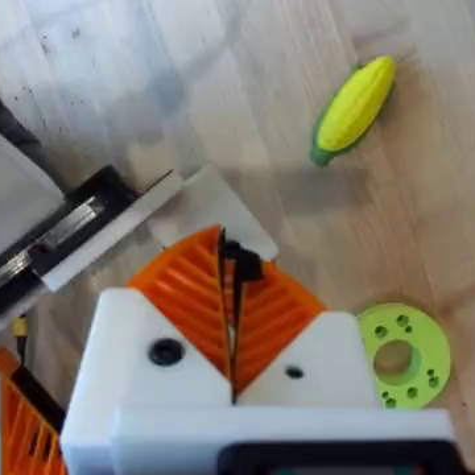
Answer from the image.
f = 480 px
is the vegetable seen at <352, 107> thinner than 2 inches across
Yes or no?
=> yes
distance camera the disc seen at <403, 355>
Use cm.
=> 39.8 centimetres
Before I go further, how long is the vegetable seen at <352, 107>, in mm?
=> 94 millimetres
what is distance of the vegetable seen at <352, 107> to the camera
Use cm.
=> 34.8 centimetres
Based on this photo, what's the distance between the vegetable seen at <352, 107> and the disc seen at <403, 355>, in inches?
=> 8.1 inches
